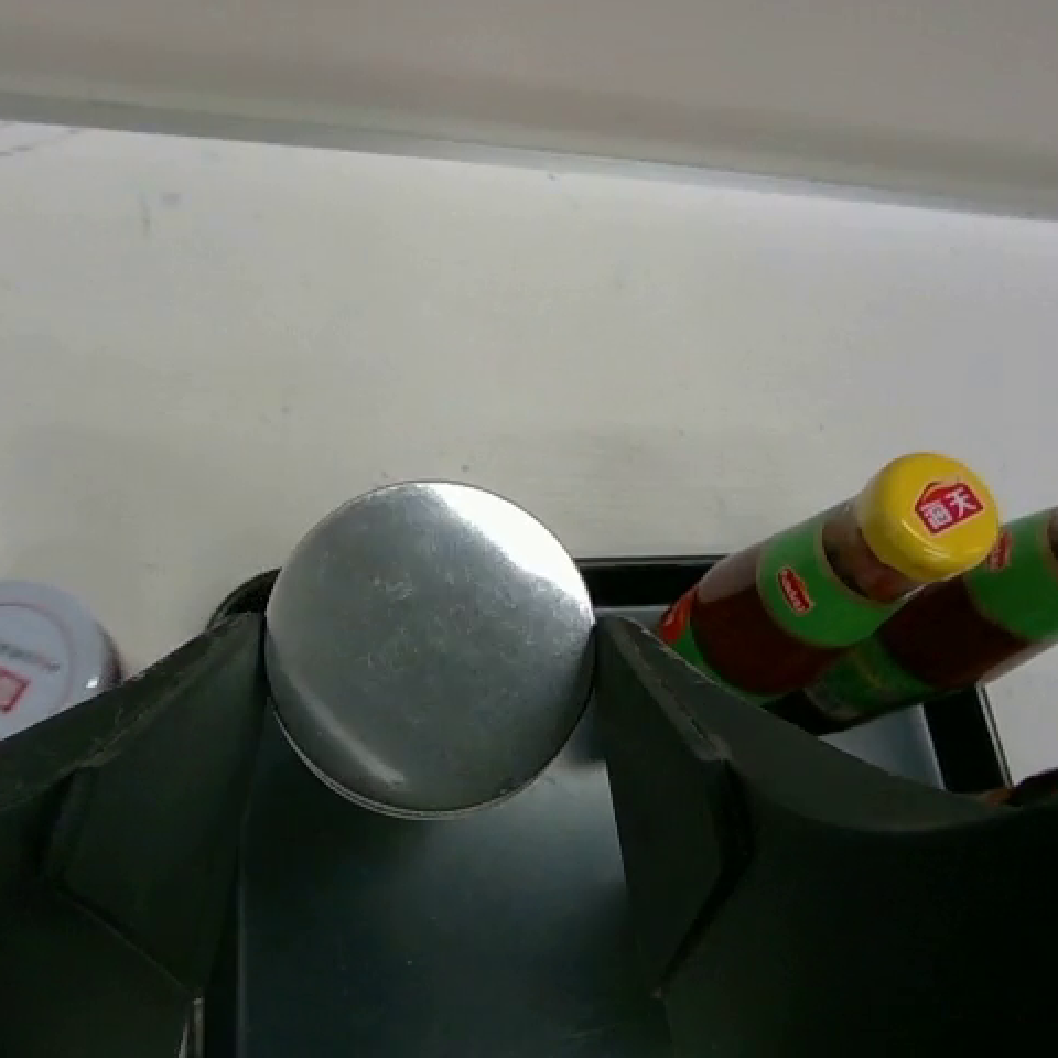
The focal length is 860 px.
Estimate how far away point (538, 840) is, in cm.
35.7
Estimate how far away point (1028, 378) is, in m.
0.483
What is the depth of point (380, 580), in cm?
14.9
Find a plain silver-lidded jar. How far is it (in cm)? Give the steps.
Position in the image: (426, 651)
Opposite edges: (429, 483), (429, 816)
Size in the image = 816 − 483 = 333 px
True size ≈ 5.8 cm
Distance from the camera = focal length × true size / size in the image = 860 × 5.8 / 333 = 15.0 cm
